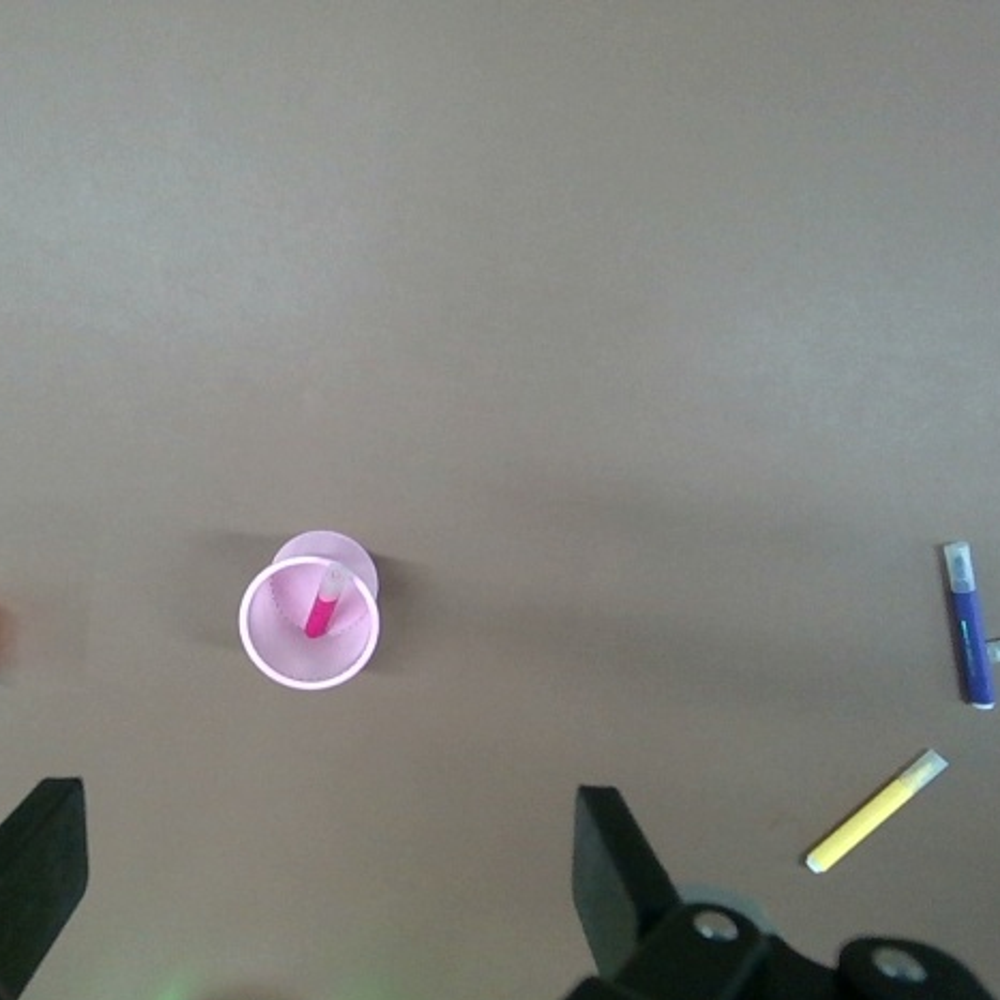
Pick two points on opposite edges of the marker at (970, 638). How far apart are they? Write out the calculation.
Physical span ~ 13.0 cm
Edge pixels: (955, 542), (982, 706)
Apparent span = sqrt((982 - 955)**2 + (706 - 542)**2) = 166 px
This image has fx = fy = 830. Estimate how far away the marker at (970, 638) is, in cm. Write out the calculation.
Distance = focal length * physical span / apparent span = 830 * 13.0 / 166 = 65.0 cm
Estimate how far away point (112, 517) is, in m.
0.622
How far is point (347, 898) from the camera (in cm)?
67.6
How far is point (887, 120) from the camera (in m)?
0.554
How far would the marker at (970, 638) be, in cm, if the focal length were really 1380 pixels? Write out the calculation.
Distance = focal length * physical span / apparent span = 1380 * 13.0 / 166 = 108.1 cm
